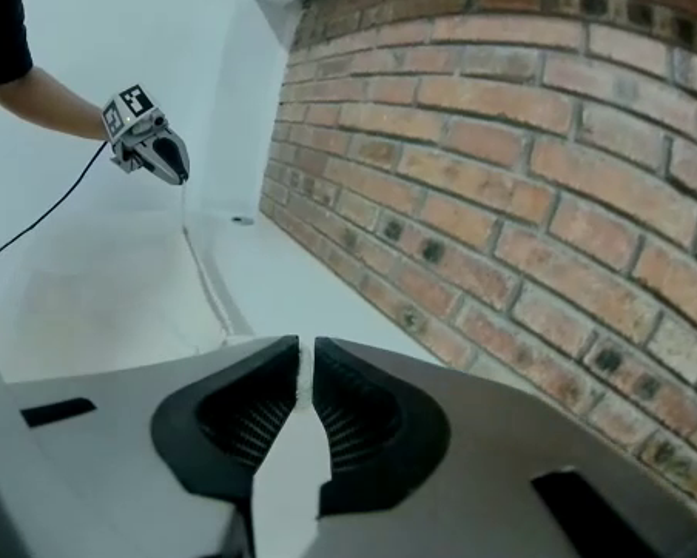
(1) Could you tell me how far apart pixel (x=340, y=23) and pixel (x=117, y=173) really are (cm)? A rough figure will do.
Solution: Roughly 74 centimetres
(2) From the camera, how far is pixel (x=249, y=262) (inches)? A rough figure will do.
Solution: Roughly 18 inches
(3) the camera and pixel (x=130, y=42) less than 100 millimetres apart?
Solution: No
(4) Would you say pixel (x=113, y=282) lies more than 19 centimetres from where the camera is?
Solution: Yes
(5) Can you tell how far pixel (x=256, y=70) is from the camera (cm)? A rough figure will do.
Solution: Roughly 47 centimetres
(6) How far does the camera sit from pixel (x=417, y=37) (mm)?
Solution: Roughly 270 millimetres
